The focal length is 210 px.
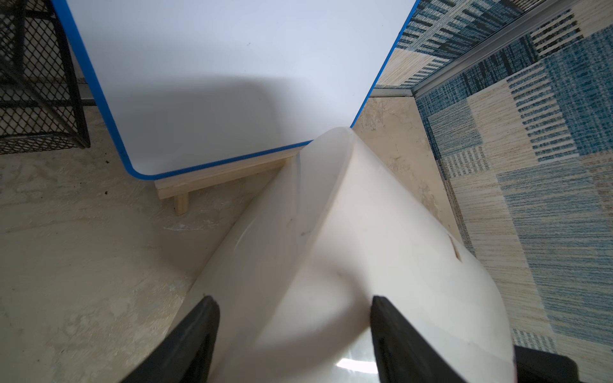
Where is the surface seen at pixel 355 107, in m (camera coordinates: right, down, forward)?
(0.076, -0.100, 0.286)

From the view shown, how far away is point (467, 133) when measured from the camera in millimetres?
607

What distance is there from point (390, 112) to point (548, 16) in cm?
33.0

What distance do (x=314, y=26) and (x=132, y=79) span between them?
0.137 m

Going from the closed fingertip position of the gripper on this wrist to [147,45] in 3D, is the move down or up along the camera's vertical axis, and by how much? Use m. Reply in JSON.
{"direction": "up", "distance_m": 0.132}

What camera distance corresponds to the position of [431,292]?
0.345 ft

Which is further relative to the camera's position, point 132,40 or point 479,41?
point 479,41

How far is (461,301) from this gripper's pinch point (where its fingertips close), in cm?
9.1

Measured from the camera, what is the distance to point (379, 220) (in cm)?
10.0

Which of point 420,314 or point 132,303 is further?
point 132,303

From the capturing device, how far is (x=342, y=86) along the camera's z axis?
0.242 metres

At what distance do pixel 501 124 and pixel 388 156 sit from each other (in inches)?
12.27

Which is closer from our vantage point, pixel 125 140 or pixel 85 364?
pixel 125 140

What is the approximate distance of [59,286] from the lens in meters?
0.216

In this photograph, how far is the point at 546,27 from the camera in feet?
1.498

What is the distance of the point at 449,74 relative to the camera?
0.605 m

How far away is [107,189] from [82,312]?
4.84 inches

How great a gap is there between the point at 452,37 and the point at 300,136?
1.503ft

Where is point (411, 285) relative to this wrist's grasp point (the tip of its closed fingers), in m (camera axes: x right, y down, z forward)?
(0.052, -0.007, 0.004)

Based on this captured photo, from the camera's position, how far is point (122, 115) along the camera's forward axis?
155mm

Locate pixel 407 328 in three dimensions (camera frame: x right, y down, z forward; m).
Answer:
(0.038, 0.046, 0.074)

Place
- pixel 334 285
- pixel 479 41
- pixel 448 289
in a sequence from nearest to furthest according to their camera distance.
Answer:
1. pixel 334 285
2. pixel 448 289
3. pixel 479 41

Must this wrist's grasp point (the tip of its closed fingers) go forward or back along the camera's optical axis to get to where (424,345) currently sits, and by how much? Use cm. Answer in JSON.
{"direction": "back", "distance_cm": 2.8}

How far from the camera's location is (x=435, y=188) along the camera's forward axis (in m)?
0.596

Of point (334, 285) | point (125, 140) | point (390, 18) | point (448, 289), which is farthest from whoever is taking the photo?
point (390, 18)

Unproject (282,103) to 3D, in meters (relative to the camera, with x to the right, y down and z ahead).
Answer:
(-0.017, -0.079, 0.218)
